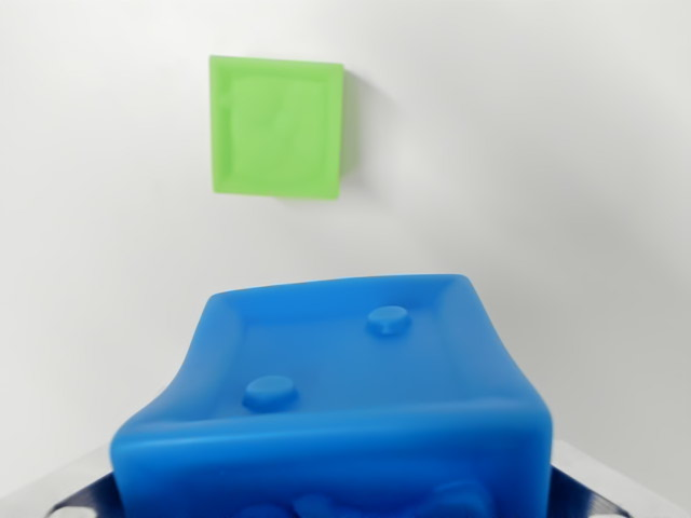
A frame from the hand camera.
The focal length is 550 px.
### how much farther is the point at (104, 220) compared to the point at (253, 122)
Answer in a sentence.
The point at (104, 220) sits 6.0 centimeters further back.

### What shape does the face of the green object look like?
Roughly square

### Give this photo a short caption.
Two toy blocks on a white surface

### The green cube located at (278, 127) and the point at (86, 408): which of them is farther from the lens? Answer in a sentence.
The point at (86, 408) is further.

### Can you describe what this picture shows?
A blue block with raised round dots is close to the camera at the bottom, with a smaller-looking green block beyond it on a plain white surface.

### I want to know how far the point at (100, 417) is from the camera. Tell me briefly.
32.1 centimeters from the camera.

